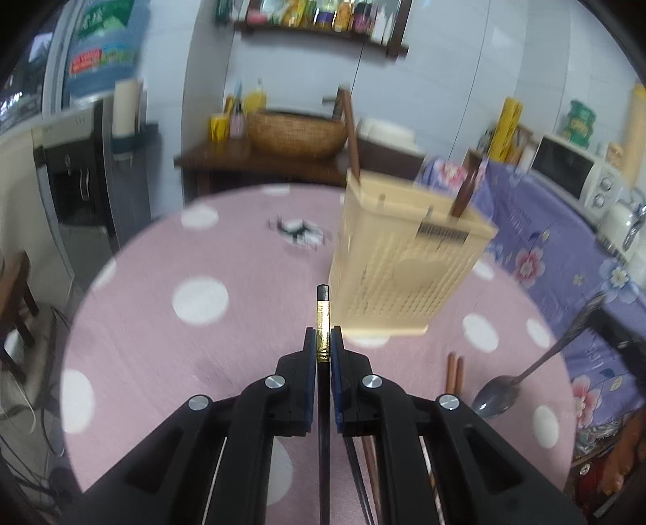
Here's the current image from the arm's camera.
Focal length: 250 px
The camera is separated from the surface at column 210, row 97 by 30 in.
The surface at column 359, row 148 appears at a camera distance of 27 in.
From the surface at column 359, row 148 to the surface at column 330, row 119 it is 12 in.
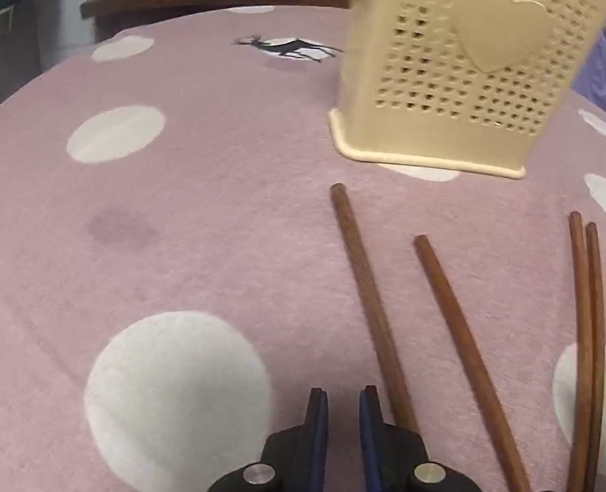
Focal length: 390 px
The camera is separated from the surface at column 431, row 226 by 8 in.
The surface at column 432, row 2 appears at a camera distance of 6 in.
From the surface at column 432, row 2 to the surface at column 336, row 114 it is 4 in.
